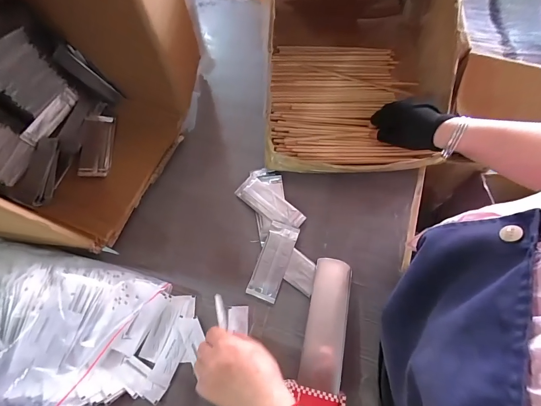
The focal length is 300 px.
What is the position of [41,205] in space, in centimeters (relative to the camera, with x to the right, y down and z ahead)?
(-39.7, 0.4, 51.9)

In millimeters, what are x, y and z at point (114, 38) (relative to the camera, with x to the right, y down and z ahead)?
(-260, -275, 499)

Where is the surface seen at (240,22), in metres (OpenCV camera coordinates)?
(-0.071, -0.430, 0.713)

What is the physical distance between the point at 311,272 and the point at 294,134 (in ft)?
0.798

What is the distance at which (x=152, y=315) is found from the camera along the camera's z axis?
433mm

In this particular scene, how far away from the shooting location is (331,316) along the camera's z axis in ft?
2.713

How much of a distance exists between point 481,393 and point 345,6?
0.758 m

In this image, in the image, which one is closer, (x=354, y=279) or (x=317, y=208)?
(x=354, y=279)

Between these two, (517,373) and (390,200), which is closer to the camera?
(517,373)

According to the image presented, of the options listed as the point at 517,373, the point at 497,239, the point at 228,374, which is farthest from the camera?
the point at 228,374

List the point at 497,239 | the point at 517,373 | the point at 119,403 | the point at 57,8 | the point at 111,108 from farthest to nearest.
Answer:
the point at 111,108, the point at 57,8, the point at 119,403, the point at 497,239, the point at 517,373

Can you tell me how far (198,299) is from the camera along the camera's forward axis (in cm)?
46.9

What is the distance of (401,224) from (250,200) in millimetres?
258

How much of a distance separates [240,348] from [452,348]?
0.216 metres

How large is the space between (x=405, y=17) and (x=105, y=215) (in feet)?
2.298

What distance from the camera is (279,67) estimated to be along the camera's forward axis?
60.9 cm

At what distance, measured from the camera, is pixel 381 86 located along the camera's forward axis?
1.909 feet

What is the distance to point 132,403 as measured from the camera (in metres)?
0.409

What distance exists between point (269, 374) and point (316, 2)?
0.745m

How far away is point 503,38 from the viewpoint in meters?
0.693

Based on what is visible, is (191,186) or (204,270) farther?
(191,186)

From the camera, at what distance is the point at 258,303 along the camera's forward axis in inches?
18.11

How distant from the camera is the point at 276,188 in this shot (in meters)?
0.523
